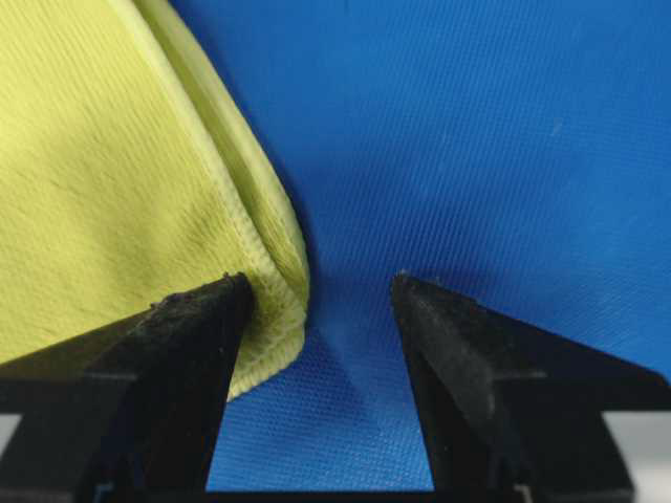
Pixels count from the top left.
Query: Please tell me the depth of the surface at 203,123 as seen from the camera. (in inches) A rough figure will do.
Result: approx. 7 inches
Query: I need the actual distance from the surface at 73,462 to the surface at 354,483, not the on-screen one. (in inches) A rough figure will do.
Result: approx. 4 inches
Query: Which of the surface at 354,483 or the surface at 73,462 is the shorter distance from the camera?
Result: the surface at 73,462
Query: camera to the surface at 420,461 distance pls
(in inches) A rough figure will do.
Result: approx. 7 inches
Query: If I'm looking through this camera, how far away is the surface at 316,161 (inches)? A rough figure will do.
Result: approx. 7 inches
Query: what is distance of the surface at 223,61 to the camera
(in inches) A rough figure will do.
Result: approx. 7 inches
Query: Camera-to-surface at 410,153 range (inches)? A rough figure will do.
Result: approx. 7 inches
